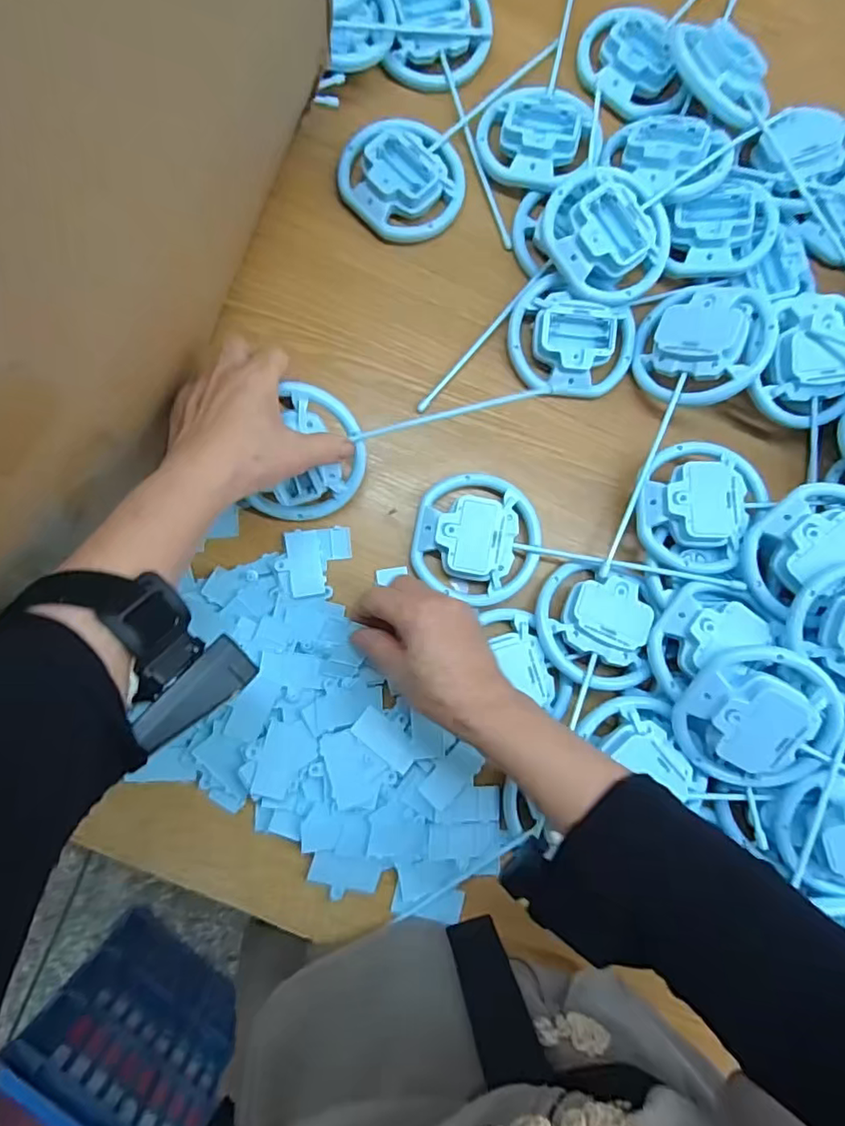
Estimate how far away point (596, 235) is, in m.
0.451
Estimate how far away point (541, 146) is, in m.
0.469
